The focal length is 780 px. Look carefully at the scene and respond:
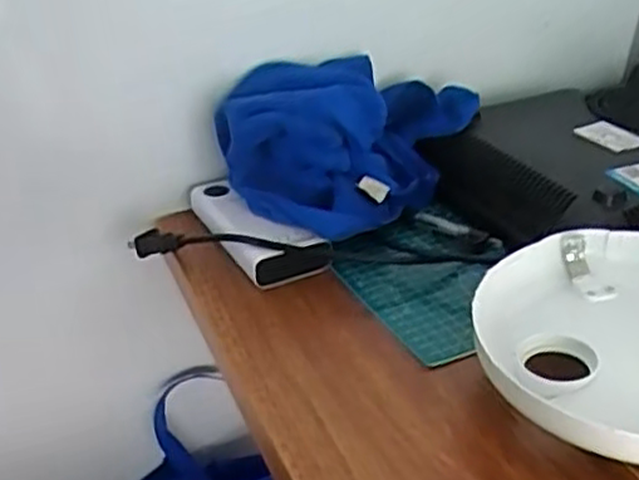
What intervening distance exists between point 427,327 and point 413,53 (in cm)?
39.3

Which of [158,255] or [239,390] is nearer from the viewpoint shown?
[239,390]

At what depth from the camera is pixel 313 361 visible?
519 mm

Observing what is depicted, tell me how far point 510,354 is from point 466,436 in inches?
2.17

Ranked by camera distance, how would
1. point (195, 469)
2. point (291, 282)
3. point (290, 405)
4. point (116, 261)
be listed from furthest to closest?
point (195, 469)
point (116, 261)
point (291, 282)
point (290, 405)

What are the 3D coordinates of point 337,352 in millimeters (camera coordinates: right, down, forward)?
(12, 76, 527)

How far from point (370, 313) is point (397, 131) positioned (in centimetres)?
21.6

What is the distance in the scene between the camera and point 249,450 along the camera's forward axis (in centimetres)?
88.9

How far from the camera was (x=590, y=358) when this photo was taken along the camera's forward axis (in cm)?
45.0

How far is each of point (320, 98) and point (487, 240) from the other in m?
0.18

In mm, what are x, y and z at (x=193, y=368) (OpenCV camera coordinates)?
(-128, 131, 799)

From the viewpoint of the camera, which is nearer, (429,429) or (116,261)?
(429,429)

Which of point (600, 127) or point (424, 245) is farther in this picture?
point (600, 127)

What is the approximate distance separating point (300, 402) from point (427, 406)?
7.8cm

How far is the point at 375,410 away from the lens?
0.47 meters

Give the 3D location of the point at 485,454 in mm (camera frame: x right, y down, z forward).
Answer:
(95, 122, 439)

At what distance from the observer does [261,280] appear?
0.59m

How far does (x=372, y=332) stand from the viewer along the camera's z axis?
0.55 meters

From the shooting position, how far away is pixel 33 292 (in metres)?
0.76

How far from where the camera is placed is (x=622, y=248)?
537mm

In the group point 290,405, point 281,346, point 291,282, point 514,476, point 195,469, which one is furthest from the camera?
point 195,469

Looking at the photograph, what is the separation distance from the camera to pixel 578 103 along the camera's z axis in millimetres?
751

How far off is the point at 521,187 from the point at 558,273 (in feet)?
0.70
